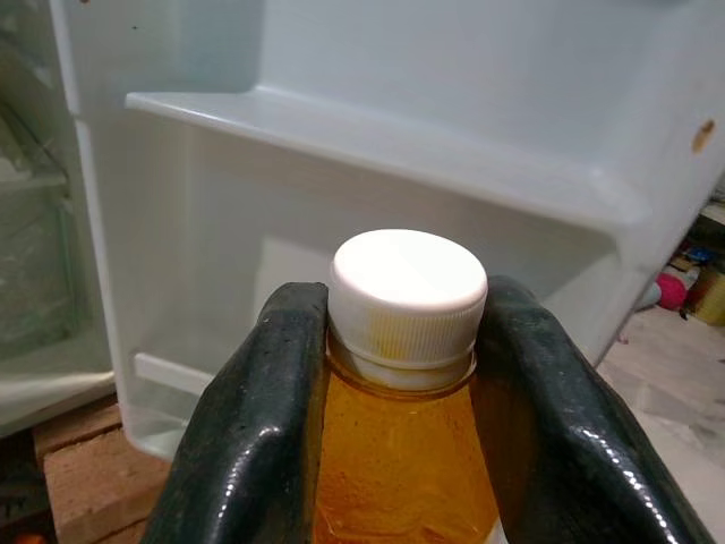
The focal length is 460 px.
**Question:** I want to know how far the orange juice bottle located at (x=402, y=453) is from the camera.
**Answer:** approx. 8.5 centimeters

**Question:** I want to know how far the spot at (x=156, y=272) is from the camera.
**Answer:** approx. 35.4 centimeters

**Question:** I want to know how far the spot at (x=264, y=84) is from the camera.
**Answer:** approx. 30.2 centimeters

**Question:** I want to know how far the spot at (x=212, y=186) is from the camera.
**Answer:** approx. 34.1 centimeters

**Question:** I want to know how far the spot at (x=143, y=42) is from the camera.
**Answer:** approx. 26.0 centimeters

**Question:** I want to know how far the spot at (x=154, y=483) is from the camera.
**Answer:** approx. 50.0 centimeters

